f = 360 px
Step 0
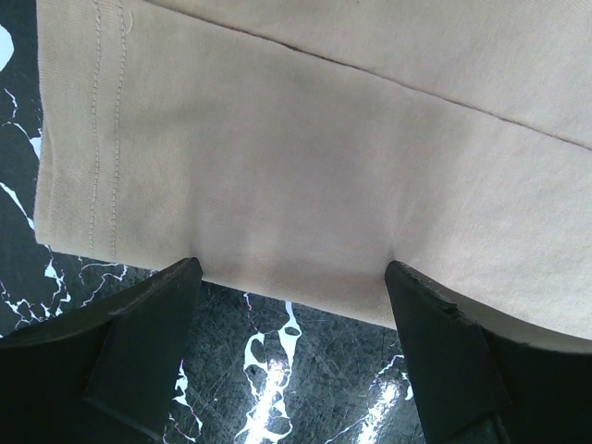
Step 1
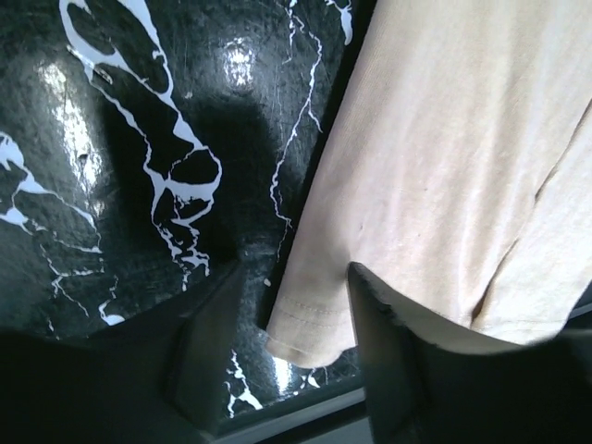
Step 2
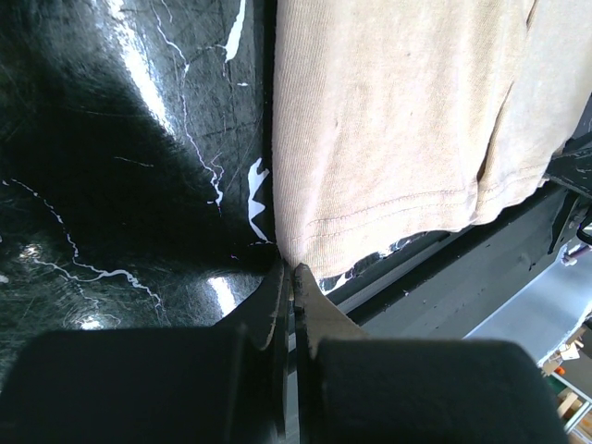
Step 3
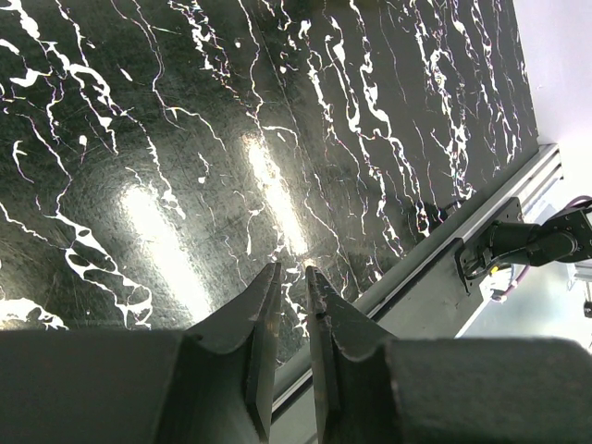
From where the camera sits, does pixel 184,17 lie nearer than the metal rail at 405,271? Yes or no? Yes
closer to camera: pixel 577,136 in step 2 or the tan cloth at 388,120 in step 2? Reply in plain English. Of pixel 577,136 in step 2 and the tan cloth at 388,120 in step 2, the camera is closer to the tan cloth at 388,120 in step 2.
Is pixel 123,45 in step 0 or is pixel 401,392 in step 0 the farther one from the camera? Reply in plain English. Between pixel 123,45 in step 0 and pixel 401,392 in step 0, the greater distance from the camera belongs to pixel 401,392 in step 0.
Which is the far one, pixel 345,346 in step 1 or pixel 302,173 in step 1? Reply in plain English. Given pixel 345,346 in step 1 and pixel 302,173 in step 1, the farther one from the lens is pixel 345,346 in step 1.
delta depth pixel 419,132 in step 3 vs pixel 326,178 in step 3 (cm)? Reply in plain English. How much farther pixel 419,132 in step 3 is than pixel 326,178 in step 3 from the camera: 8.7 cm.
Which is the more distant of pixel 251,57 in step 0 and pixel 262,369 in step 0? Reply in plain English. Of pixel 251,57 in step 0 and pixel 262,369 in step 0, the camera is farther from pixel 262,369 in step 0.
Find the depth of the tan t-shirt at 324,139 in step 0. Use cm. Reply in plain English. The camera sees the tan t-shirt at 324,139 in step 0 at a depth of 13.3 cm.
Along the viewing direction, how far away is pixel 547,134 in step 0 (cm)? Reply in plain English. The z-distance from the camera to pixel 547,134 in step 0 is 13.3 cm.
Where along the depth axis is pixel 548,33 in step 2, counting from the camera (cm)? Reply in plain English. The depth at pixel 548,33 in step 2 is 17.5 cm.
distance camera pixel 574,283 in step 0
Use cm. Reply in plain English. Pixel 574,283 in step 0 appears at a camera distance of 15.6 cm.
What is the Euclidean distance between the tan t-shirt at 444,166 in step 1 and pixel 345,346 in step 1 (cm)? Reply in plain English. The actual distance between the tan t-shirt at 444,166 in step 1 and pixel 345,346 in step 1 is close to 9.8 cm.
